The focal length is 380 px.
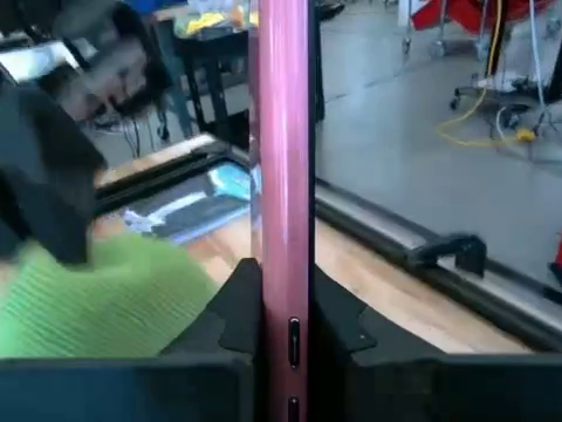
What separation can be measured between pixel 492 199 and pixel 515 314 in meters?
2.01

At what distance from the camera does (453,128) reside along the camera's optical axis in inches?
118.44

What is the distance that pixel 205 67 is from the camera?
2499 mm

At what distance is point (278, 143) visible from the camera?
7.8cm

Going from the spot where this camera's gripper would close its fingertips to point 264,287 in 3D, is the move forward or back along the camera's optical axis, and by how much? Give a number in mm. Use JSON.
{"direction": "back", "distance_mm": 31}

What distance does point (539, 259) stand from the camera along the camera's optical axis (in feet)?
5.65

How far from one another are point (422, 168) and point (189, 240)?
226.8 centimetres

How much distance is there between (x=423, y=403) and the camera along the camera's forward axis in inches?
1.62

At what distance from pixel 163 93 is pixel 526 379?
204 mm

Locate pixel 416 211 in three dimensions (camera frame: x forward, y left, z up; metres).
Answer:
(2.118, -0.716, -0.004)

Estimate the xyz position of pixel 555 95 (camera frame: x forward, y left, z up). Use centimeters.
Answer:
(293.4, -195.9, 82.9)

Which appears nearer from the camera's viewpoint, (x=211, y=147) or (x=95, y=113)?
(x=95, y=113)

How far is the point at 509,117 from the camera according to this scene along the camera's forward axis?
297.3 centimetres

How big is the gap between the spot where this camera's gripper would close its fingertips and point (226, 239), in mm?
414

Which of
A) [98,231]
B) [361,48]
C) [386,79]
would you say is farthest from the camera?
[361,48]

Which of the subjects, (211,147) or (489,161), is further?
(489,161)

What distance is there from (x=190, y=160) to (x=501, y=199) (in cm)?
194.0

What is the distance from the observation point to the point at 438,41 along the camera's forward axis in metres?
4.98

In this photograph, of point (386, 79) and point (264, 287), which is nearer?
point (264, 287)

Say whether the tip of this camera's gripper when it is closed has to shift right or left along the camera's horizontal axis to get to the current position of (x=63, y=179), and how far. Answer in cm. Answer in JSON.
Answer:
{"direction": "left", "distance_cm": 8.5}

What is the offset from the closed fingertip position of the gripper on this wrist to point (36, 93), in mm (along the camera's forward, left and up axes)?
(32, 96, 66)

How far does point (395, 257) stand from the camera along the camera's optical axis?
0.44 metres

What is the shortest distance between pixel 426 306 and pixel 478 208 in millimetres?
1914

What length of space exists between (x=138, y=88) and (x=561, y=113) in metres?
3.54

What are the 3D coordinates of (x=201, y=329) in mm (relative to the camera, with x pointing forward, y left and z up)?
(63, 13, -20)

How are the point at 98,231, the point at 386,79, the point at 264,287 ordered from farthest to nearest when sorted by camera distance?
the point at 386,79 → the point at 98,231 → the point at 264,287

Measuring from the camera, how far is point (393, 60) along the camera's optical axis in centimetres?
461.8
